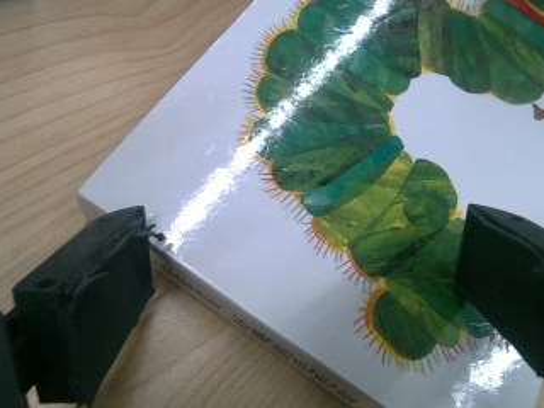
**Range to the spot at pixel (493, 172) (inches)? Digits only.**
4.6

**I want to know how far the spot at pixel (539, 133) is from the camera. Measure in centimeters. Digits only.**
12.9

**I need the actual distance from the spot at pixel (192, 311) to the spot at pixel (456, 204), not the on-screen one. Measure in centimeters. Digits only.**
8.2

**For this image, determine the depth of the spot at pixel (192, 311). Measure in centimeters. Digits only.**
10.7

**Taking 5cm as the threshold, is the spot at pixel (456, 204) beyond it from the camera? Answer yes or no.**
Yes

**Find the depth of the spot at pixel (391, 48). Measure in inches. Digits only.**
5.3

